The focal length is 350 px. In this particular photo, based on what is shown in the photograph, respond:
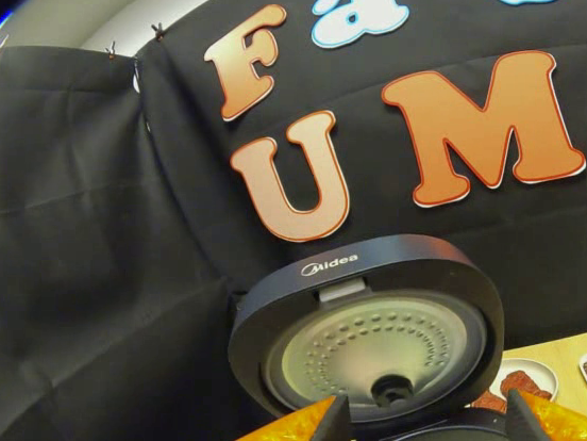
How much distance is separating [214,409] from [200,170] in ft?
2.472

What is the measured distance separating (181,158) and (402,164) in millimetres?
663

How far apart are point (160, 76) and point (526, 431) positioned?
1237 mm

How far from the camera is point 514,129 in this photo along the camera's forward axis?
1.627 ft

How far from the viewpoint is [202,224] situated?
100.4 centimetres

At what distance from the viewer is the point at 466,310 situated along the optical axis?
0.731ft

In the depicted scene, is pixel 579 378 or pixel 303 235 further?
pixel 303 235

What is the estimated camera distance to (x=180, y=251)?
0.964m

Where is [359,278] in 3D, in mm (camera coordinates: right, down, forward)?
(41, 41, 207)

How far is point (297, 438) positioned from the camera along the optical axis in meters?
0.099

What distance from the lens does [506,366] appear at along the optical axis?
49.2cm

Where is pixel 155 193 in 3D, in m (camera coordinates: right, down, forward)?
(-0.421, -0.097, 0.963)

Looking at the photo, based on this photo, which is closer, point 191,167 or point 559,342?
point 559,342

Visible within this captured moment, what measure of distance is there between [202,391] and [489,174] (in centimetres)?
92.8

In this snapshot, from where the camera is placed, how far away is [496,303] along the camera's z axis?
209mm

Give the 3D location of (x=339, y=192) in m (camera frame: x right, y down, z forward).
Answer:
(0.098, -0.069, 0.734)

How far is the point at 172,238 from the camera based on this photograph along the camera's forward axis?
0.962 m

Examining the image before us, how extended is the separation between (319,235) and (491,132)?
0.453m

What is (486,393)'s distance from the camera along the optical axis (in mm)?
459

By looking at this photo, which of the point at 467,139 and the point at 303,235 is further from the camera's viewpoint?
the point at 303,235

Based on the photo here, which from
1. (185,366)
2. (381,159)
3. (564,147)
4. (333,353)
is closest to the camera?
(333,353)

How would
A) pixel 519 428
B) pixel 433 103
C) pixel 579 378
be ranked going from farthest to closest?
1. pixel 433 103
2. pixel 579 378
3. pixel 519 428

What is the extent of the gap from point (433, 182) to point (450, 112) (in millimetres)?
159
